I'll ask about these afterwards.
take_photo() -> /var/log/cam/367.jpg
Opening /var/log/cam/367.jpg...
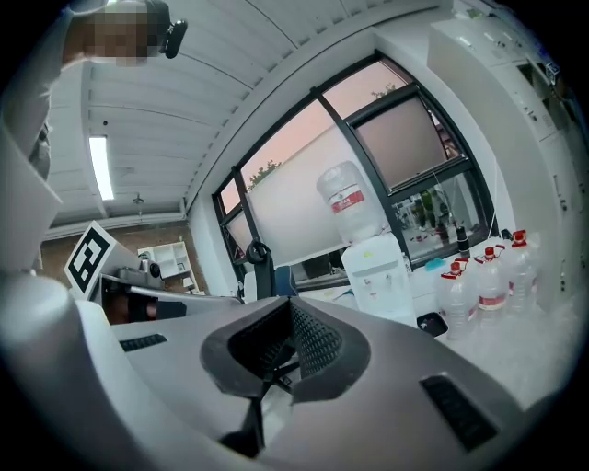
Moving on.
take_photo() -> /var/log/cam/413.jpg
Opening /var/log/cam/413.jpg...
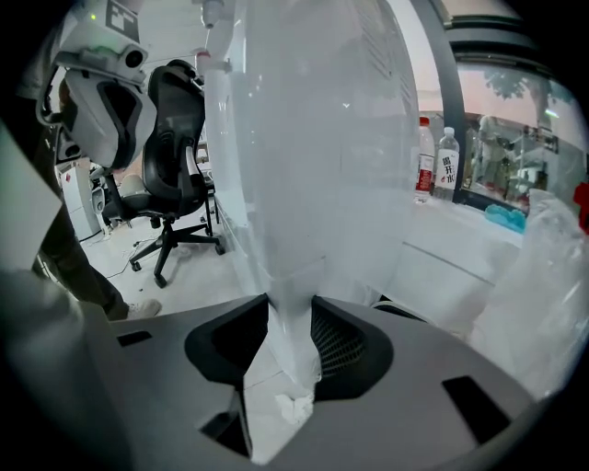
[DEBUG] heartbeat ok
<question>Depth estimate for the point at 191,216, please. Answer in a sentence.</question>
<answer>The depth is 1.47 m.</answer>
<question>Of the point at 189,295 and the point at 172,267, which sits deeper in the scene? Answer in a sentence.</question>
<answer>The farther one is the point at 172,267.</answer>
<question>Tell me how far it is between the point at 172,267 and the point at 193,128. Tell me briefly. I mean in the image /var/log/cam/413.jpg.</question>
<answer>approx 0.83 m</answer>
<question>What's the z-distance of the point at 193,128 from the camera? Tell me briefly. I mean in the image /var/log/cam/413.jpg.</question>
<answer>Approximately 0.58 m.</answer>
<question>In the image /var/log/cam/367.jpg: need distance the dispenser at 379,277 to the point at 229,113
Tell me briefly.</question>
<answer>Looks like 2.44 m.</answer>
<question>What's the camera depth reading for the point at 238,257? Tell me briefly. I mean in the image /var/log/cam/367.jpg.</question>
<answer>Maybe 2.64 m.</answer>
